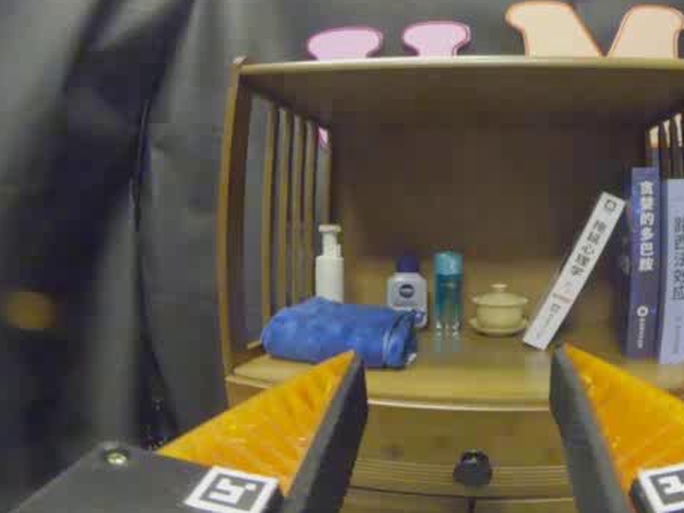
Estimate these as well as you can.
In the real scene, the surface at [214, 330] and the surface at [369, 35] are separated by 718 mm, point to point.
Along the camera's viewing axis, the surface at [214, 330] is 928 mm out.
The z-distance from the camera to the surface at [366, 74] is 500 mm.
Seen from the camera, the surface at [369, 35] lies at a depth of 871 mm.
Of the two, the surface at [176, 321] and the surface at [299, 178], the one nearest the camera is the surface at [299, 178].
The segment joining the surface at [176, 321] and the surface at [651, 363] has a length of 792 mm.
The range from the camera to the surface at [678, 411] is 95 mm.
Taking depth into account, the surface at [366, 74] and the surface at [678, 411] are 492 mm apart.
